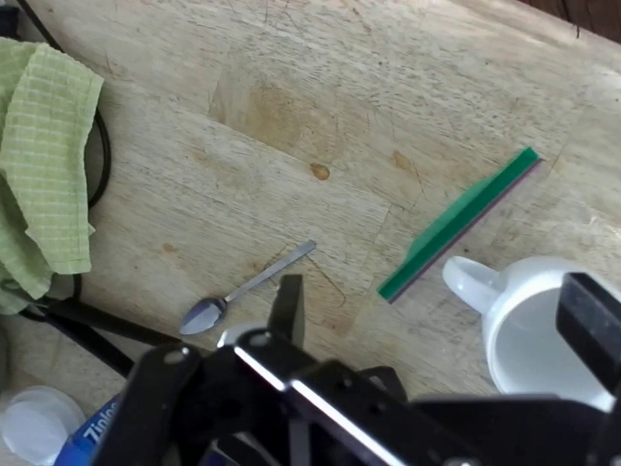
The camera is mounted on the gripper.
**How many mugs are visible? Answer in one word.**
One

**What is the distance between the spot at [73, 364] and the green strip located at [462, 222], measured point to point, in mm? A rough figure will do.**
404 mm

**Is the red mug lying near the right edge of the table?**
The mug is white, not red.

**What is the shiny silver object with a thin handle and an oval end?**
It is a small metal spoon.

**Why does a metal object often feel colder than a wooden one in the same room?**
Metal conducts heat away from your skin faster than wood does.

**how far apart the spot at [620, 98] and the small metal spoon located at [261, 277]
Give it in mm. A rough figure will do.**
313 mm

